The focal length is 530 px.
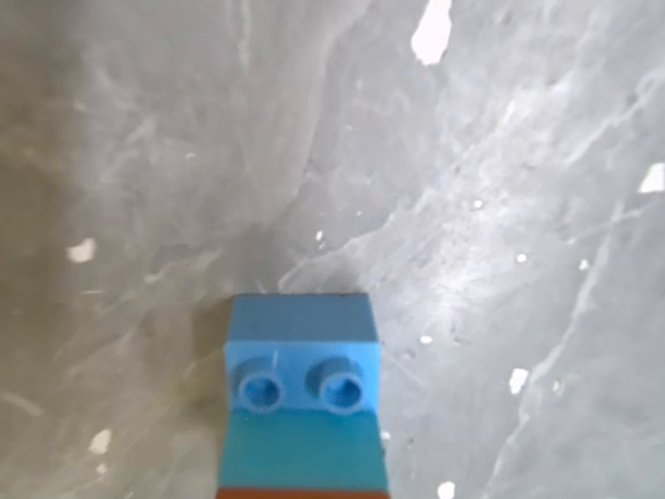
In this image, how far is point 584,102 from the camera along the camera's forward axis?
0.365 ft

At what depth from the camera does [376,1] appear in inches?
3.99

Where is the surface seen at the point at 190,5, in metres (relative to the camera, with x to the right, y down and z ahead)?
(-0.027, -0.043, 0.099)

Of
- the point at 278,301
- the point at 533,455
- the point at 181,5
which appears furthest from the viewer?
the point at 533,455

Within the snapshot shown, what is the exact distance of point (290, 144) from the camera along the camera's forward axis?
0.361 ft

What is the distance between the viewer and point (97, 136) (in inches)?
4.18

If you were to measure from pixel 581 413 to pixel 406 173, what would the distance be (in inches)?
2.94

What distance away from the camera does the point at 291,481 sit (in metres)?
0.095

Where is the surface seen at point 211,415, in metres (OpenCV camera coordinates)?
(-0.032, 0.041, 0.135)

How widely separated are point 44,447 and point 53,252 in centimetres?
5.8

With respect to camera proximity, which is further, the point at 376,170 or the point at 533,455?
the point at 533,455

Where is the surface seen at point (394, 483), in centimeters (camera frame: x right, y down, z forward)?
(1.6, 6.0, 14.7)

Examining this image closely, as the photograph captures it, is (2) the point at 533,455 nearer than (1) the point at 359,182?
No

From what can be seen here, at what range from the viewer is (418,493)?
14.9 cm

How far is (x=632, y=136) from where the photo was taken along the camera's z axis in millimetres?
115

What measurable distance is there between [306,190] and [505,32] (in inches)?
1.80

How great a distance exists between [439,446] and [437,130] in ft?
0.254

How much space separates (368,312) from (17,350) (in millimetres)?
89

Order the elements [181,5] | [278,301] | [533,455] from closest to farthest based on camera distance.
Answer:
[181,5] → [278,301] → [533,455]

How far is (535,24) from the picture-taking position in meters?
0.105

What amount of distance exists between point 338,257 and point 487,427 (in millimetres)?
59

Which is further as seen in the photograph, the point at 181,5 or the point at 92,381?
the point at 92,381

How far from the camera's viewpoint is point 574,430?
0.143m
